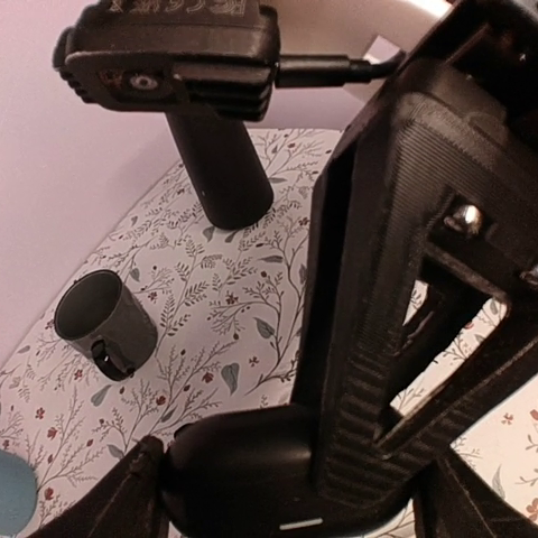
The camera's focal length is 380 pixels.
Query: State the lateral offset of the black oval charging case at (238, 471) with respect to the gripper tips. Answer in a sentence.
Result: To line the gripper up with the black oval charging case at (238, 471), it needs to move 0.4 inches to the left.
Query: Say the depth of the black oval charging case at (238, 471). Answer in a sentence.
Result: The camera's distance to the black oval charging case at (238, 471) comes out to 2.9 inches.
